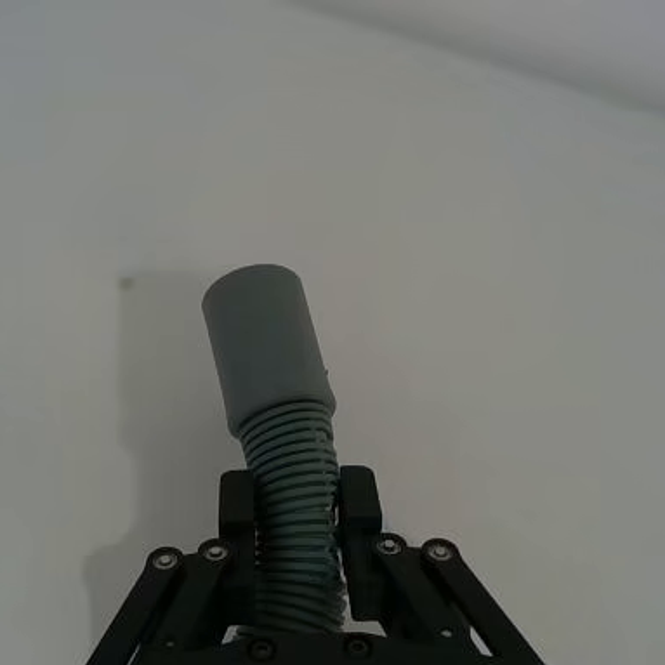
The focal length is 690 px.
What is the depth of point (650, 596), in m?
0.187
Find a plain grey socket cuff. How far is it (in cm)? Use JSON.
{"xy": [269, 339], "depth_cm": 17.0}
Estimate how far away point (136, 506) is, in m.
0.191
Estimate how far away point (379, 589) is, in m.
0.149
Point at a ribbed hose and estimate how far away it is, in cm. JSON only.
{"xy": [297, 504], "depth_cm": 16.1}
